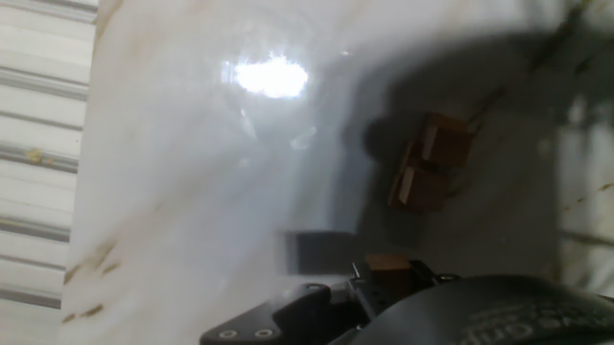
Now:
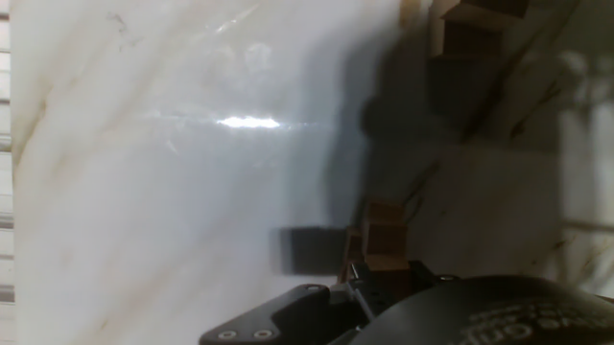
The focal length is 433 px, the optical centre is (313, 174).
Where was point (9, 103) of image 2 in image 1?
out of view
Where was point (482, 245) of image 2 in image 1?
[532, 177]
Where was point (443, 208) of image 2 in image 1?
[500, 135]
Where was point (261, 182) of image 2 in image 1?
[329, 87]
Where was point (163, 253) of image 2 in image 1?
[227, 144]
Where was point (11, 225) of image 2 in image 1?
[86, 98]
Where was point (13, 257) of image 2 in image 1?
[83, 129]
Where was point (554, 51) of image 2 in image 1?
out of view
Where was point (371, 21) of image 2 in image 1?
out of view
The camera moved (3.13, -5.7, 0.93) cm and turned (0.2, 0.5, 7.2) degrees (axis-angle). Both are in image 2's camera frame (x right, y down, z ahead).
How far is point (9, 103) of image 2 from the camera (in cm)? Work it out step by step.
Match in image 1: out of view, so can't triangulate
Estimated depth ≈ 24.3 cm
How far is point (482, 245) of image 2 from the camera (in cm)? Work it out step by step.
Match in image 1: (532, 177)
Lens distortion: small
With the camera's turn undone = (532, 177) rotated by (-0.2, -0.5, -7.2) degrees = (526, 151)
Parallax in y = 151 - 245 = -94 px
Pixels from centre = 151 - 174 = -23 px
Depth = (focal length * move down - pixels from centre * move ahead) / parallax = (433 * (-5.7) - (-23) * 0.93) / (-94) = (-2468.1 - (-21.39)) / (-94) = -2446.71 / (-94) = 26.0 cm
